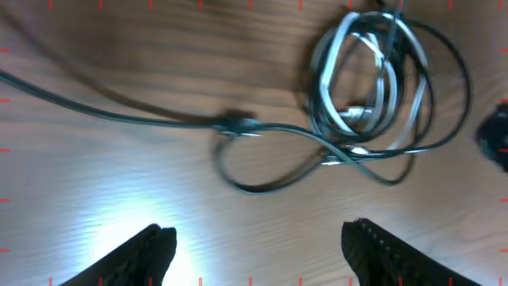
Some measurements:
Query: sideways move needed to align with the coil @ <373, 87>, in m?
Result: 0.119 m to the right.
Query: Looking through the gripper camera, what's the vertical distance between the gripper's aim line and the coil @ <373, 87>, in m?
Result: 0.009 m up.
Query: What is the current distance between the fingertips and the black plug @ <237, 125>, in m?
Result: 0.113 m.
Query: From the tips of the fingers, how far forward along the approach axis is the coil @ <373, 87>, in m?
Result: 0.187 m.
